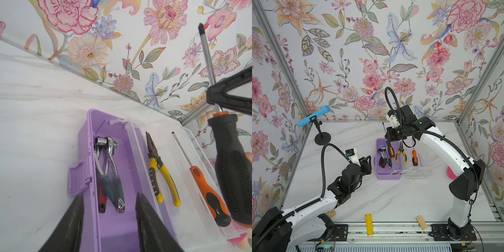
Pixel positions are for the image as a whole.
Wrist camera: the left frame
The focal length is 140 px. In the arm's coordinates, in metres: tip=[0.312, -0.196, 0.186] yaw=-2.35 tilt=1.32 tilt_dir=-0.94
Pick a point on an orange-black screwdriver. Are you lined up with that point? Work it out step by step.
Orange-black screwdriver: at (203, 187)
Going straight down, the gripper lands at: (41, 245)
Gap right in the picture: about 0.248 m
Gap up in the picture: about 0.083 m
Picture right, in the arm's axes = (cos(yaw), sin(yaw)) = (cos(-2.35), sin(-2.35)) = (-0.703, -0.711)
Picture up, in the arm's axes = (-sin(yaw), cos(yaw)) = (0.711, -0.703)
Move = gap right * picture right + gap up * picture up = 0.248 * (-0.703, -0.711) + 0.083 * (0.711, -0.703) = (-0.115, -0.235) m
New position = tip + move = (0.312, -0.196) + (-0.115, -0.235) = (0.197, -0.431) m
Length of the move = sqrt((-0.115)^2 + (-0.235)^2) = 0.262 m
Lined up (within 0.02 m)? 0.262 >= 0.02, so no
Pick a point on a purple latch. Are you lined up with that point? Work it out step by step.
Purple latch: at (80, 178)
Going straight down, the gripper lands at: (41, 245)
Gap right in the picture: about 0.031 m
Gap up in the picture: about 0.085 m
Picture right, in the arm's axes = (cos(yaw), sin(yaw)) = (cos(-2.35), sin(-2.35)) = (-0.703, -0.711)
Picture up, in the arm's axes = (-sin(yaw), cos(yaw)) = (0.711, -0.703)
Move = gap right * picture right + gap up * picture up = 0.031 * (-0.703, -0.711) + 0.085 * (0.711, -0.703) = (0.039, -0.082) m
New position = tip + move = (0.312, -0.196) + (0.039, -0.082) = (0.351, -0.278) m
Length of the move = sqrt(0.039^2 + (-0.082)^2) = 0.091 m
Lined up (within 0.02 m)? 0.091 >= 0.02, so no
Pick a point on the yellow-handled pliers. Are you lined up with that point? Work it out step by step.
Yellow-handled pliers: at (162, 172)
Going straight down, the gripper lands at: (41, 245)
Gap right in the picture: about 0.194 m
Gap up in the picture: about 0.118 m
Picture right, in the arm's axes = (cos(yaw), sin(yaw)) = (cos(-2.35), sin(-2.35)) = (-0.703, -0.711)
Picture up, in the arm's axes = (-sin(yaw), cos(yaw)) = (0.711, -0.703)
Move = gap right * picture right + gap up * picture up = 0.194 * (-0.703, -0.711) + 0.118 * (0.711, -0.703) = (-0.052, -0.221) m
New position = tip + move = (0.312, -0.196) + (-0.052, -0.221) = (0.260, -0.417) m
Length of the move = sqrt((-0.052)^2 + (-0.221)^2) = 0.227 m
Lined up (within 0.02 m)? 0.227 >= 0.02, so no
